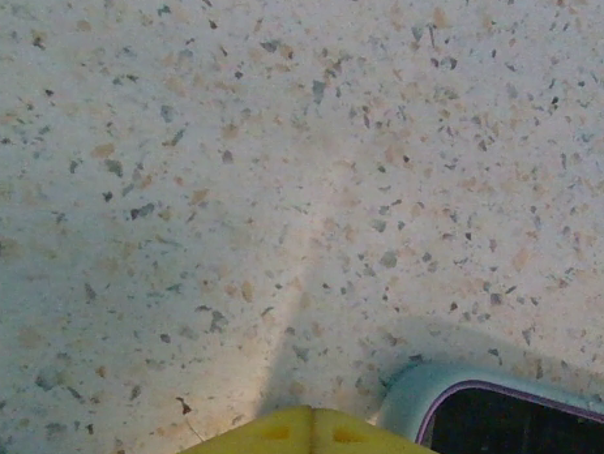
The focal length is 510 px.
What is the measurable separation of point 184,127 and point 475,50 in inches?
2.67

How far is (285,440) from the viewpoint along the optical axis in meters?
0.076

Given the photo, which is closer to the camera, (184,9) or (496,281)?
(184,9)

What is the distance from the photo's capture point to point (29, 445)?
2.99 inches

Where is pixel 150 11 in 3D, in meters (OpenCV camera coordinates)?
(-0.026, -0.036, 0.087)

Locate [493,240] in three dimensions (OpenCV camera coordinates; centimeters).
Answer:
(4.3, 0.3, 11.3)

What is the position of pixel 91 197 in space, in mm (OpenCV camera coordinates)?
(-34, -5, 82)

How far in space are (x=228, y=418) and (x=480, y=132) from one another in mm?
80

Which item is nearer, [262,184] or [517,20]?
[262,184]

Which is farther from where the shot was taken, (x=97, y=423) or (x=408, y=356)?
(x=408, y=356)

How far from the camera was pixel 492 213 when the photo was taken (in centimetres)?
11.3

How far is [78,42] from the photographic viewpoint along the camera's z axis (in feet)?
0.271

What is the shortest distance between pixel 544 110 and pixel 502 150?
17 millimetres

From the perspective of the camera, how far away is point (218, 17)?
0.301 feet

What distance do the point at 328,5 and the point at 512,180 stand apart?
0.056 metres

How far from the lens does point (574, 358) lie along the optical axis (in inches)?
4.75

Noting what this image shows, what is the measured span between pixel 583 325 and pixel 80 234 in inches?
4.51

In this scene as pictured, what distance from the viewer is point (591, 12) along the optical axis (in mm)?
129

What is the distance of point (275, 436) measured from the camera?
77 millimetres

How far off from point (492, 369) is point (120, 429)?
3.02 inches

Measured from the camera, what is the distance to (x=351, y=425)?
0.262 ft
